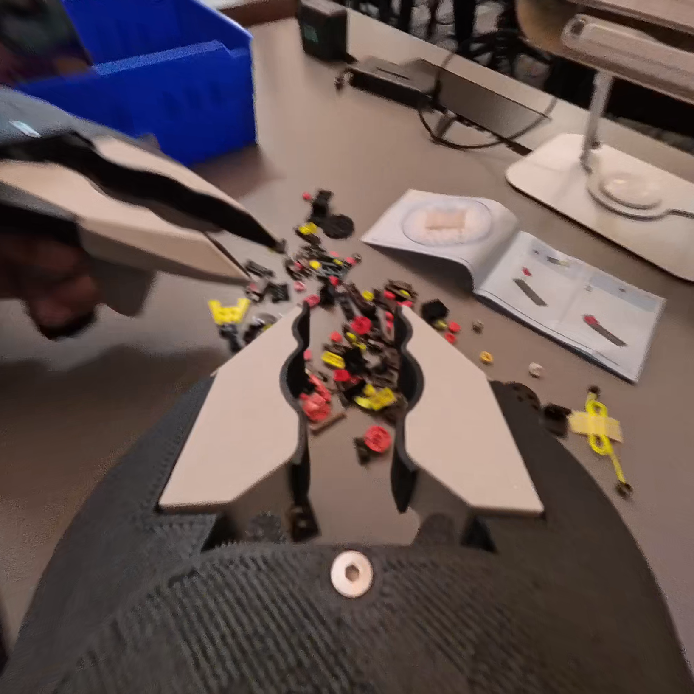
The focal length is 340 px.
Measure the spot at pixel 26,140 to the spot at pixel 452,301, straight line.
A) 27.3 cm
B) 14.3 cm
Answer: A)
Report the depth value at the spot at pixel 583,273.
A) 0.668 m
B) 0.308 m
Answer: B)
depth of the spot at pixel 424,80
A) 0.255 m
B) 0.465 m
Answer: B)
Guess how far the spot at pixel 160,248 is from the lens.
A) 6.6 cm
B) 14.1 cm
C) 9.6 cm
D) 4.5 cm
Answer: B)
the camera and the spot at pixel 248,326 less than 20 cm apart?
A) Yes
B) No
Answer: B)
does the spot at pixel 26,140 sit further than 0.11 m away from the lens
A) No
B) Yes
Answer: B)
